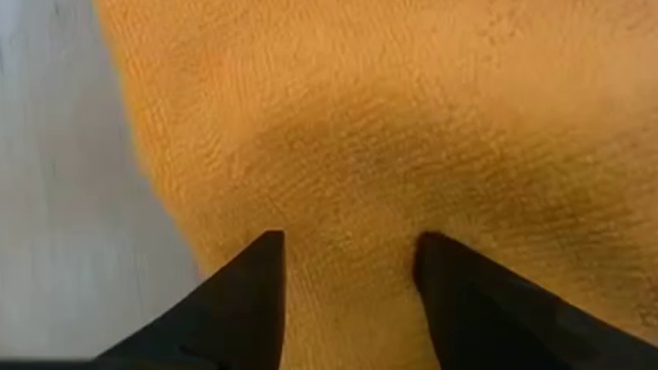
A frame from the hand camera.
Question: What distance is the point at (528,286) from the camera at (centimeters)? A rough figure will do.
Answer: 8 cm.

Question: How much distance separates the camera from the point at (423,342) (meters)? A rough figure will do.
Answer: 0.11 m.

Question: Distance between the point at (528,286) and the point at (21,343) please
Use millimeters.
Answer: 133 mm.

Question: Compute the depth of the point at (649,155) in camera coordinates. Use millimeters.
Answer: 93 mm.

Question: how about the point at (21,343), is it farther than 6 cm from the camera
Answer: Yes.

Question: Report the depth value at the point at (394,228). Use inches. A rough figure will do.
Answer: 4 in.

